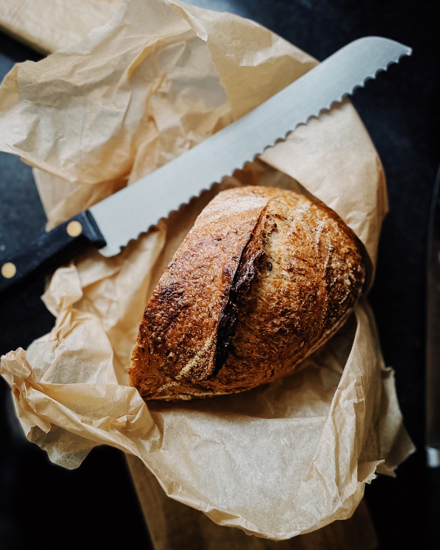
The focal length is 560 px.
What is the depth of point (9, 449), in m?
0.383
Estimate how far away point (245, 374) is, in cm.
31.3
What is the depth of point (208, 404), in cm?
34.2
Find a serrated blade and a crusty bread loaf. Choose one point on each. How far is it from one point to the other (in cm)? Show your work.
Serrated blade: at (241, 142), depth ≈ 35.0 cm
Crusty bread loaf: at (247, 295), depth ≈ 29.6 cm
Offset across the image ≈ 9.4 cm
Depth offset = 35.0 - 29.6 = 5.4 cm
Straight-line distance = √(offset across the image² + depth offset²) = √(9.4² + 5.4²) = 10.8 cm
